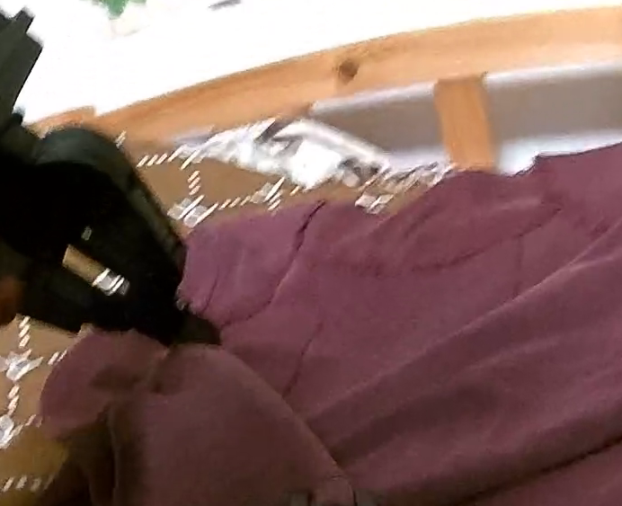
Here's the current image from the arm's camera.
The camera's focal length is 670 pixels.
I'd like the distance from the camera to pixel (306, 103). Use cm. 67.6
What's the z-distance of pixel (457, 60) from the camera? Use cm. 59.0
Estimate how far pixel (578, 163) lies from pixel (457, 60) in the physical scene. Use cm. 21.4
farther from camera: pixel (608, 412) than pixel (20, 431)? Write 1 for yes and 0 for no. 0
